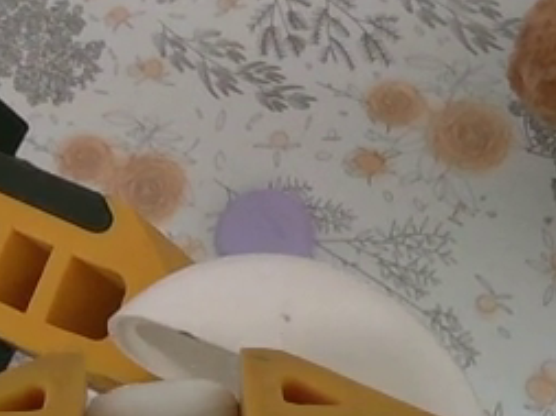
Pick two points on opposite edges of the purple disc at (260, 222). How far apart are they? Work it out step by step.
Physical size ≈ 4.7 cm
Edges: (218, 221), (313, 224)
Apparent size = √((313 − 218)² + (224 − 221)²) = 95 px
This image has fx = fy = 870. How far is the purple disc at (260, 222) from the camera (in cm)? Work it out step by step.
Distance = focal length × physical size ÷ apparent size = 870 × 4.7 ÷ 95 = 43.0 cm
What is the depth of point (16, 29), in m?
0.554
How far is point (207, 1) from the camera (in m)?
0.531
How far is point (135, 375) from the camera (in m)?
0.116
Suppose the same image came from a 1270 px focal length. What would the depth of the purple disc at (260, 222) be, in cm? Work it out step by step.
Distance = focal length × physical size ÷ apparent size = 1270 × 4.7 ÷ 95 = 62.8 cm
